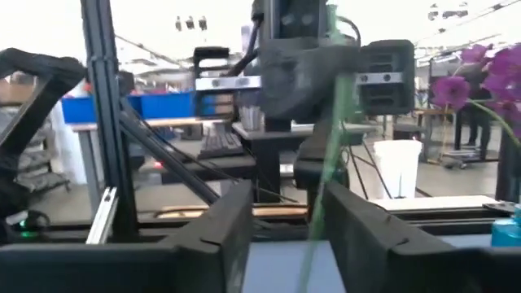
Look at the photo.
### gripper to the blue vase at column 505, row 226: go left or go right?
right

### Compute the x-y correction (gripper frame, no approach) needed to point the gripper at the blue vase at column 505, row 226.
right: 0.299 m / down: 0.157 m

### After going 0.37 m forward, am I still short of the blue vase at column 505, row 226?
no

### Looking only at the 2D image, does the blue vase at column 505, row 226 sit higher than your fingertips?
no

